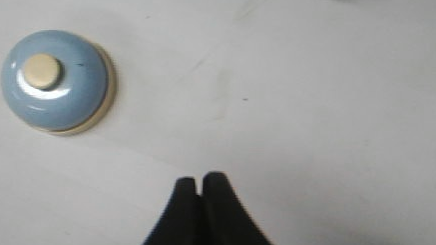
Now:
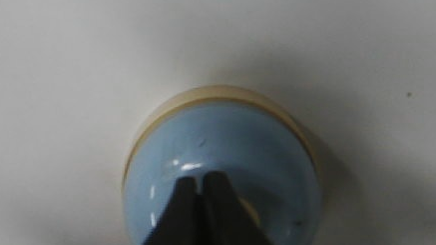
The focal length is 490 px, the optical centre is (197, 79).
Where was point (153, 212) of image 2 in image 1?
[11, 82]
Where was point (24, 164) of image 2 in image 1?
out of view
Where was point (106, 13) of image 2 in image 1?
out of view
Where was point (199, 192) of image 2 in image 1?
on the gripper
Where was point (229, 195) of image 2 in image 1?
on the gripper
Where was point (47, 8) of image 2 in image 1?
out of view
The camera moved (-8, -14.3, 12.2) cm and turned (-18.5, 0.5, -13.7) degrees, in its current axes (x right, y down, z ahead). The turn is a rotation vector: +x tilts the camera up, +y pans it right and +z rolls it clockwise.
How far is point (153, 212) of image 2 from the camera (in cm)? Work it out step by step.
Same point in image 1: (11, 82)
Lens distortion: small
With the camera's turn undone = (11, 82) rotated by (18.5, -0.5, 13.7) degrees = (18, -130)
Shift in y = -130 - 212 = -342 px
Pixels from centre = -130 - 79 = -209 px
Depth = (focal length * move down - pixels from centre * move ahead) / shift = (490 * (-14.3) - (-209) * 12.2) / (-342) = (-7007 - (-2549.8)) / (-342) = -4457.2 / (-342) = 13.0 cm
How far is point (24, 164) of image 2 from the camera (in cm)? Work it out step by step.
Same point in image 1: out of view, so can't triangulate
Estimated depth ~ 16.5 cm
